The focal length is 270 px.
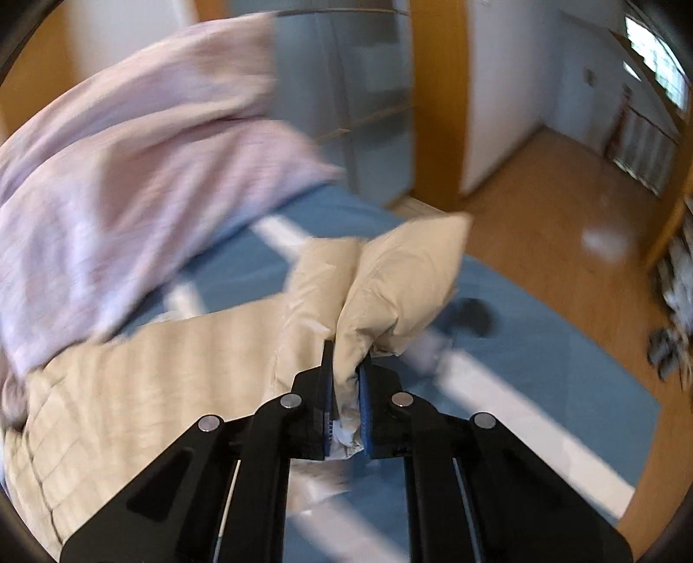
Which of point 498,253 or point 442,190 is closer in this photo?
point 498,253

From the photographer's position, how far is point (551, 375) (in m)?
0.152

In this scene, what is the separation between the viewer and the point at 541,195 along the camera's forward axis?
152.3 centimetres

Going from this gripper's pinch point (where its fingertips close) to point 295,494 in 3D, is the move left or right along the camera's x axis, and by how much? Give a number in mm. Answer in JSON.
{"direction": "left", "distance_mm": 34}

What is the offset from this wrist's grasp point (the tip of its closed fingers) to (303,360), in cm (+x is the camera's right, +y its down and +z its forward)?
(-2.2, 0.4, -0.1)

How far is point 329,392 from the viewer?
0.088 meters

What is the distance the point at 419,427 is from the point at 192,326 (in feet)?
0.708

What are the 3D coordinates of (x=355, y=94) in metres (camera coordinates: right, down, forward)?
(0.038, -0.732, 0.869)

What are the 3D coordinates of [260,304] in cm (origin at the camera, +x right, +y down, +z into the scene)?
(-7.4, 2.1, 22.2)

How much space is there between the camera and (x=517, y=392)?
151 mm

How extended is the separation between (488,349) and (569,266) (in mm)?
1496

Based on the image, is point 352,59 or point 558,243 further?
point 558,243

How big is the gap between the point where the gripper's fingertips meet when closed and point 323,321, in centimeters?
2.1

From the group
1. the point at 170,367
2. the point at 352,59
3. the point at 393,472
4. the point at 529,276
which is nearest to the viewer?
the point at 393,472

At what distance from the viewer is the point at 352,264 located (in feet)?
0.519

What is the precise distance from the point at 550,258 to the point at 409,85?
1.180 m

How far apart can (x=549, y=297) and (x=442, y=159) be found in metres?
0.899

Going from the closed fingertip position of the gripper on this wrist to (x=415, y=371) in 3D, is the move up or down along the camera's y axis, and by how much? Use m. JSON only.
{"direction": "down", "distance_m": 0.028}

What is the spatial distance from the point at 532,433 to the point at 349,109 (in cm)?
110.6

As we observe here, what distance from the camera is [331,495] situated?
0.129m

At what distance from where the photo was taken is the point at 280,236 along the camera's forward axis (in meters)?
0.292

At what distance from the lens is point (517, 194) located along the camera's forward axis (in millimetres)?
1541

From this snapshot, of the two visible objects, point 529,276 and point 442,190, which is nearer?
point 529,276

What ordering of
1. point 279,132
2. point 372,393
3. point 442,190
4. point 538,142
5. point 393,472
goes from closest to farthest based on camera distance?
point 372,393 < point 393,472 < point 279,132 < point 442,190 < point 538,142

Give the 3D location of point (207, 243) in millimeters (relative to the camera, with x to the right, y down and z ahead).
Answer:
(-154, -41, 267)

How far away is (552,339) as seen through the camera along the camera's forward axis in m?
0.169

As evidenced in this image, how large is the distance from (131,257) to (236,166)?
15.2cm
